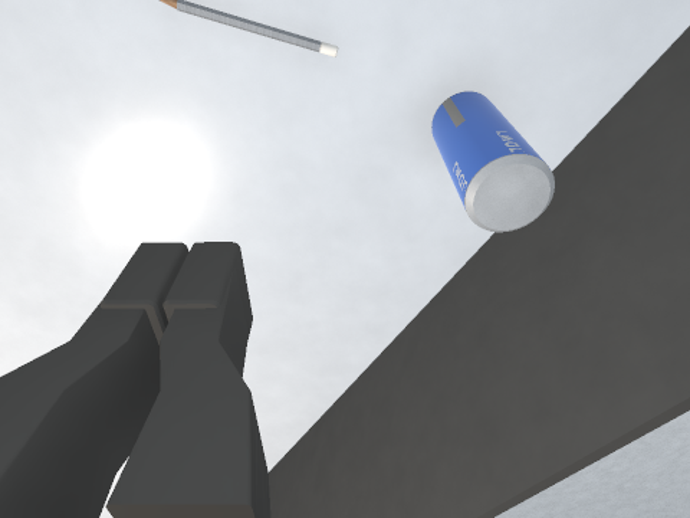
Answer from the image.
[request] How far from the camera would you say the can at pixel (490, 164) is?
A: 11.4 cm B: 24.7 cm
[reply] B
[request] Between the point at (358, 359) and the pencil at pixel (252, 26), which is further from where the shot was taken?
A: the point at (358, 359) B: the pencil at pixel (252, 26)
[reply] A
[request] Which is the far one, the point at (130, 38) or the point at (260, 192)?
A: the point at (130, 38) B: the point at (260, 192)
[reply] B
